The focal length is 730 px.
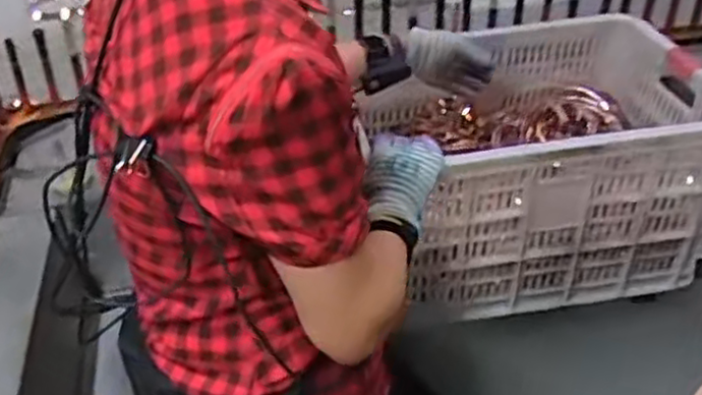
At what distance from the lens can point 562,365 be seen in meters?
1.256

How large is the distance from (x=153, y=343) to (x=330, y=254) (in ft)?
0.878

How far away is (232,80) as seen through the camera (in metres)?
0.532

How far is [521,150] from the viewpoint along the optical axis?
862 millimetres

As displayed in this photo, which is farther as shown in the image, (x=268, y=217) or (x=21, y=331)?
(x=21, y=331)

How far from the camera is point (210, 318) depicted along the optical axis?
0.701 metres

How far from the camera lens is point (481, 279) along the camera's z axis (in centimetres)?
100.2

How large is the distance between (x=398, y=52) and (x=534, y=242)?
30.9cm

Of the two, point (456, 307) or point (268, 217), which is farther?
point (456, 307)

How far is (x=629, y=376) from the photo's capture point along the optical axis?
4.166ft

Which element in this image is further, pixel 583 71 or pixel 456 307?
pixel 583 71

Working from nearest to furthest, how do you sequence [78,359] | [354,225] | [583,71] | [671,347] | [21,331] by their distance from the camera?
1. [354,225]
2. [21,331]
3. [78,359]
4. [583,71]
5. [671,347]

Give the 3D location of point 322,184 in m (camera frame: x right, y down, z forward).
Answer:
(-0.023, -0.010, 0.571)

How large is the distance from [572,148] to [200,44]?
0.505 meters

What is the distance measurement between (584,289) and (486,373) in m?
0.288

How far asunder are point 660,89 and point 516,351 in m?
0.474

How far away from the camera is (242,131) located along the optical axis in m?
0.536

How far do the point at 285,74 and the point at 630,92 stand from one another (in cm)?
79.0

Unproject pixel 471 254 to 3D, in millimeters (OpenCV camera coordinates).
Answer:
(158, 74, 972)

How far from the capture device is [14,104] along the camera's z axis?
1.148m

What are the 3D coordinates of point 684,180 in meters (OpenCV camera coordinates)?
(0.418, -0.021, 0.955)

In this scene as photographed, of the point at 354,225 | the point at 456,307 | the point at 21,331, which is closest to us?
the point at 354,225

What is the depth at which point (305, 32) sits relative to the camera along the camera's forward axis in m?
0.545
